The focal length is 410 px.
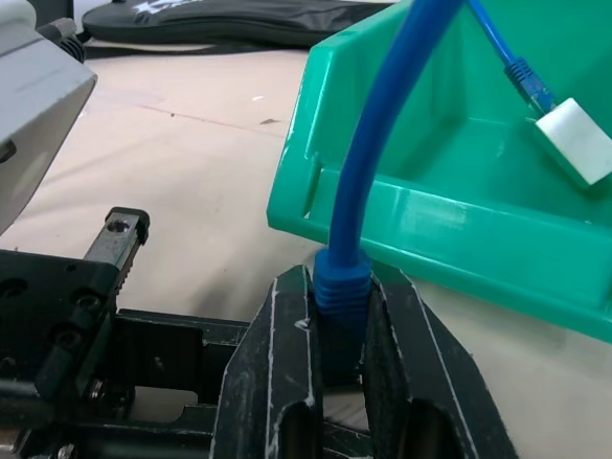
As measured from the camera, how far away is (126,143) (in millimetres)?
312

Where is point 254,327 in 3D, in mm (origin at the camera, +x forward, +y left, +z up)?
(69, 9, -17)

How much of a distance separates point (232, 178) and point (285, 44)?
290 millimetres

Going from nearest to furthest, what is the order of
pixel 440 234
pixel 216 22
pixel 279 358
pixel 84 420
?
pixel 279 358 → pixel 84 420 → pixel 440 234 → pixel 216 22

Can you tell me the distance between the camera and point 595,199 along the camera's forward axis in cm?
21.1

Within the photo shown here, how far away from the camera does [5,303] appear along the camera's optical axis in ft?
0.313

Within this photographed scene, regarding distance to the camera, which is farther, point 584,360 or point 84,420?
point 584,360

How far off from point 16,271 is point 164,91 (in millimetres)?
335

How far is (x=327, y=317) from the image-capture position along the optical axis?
0.257 ft

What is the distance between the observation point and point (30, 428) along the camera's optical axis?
8.3cm

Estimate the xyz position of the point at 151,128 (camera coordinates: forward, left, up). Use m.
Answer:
(0.333, 0.127, 0.083)

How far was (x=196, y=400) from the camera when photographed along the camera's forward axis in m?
0.138

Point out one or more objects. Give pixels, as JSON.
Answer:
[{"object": "blue cable", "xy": [382, 138]}]

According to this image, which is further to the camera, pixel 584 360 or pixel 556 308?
pixel 584 360

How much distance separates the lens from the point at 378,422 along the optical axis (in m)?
0.067

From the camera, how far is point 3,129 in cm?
6.5

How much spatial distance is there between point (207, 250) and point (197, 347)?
89 mm

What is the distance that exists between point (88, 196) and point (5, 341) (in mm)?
185
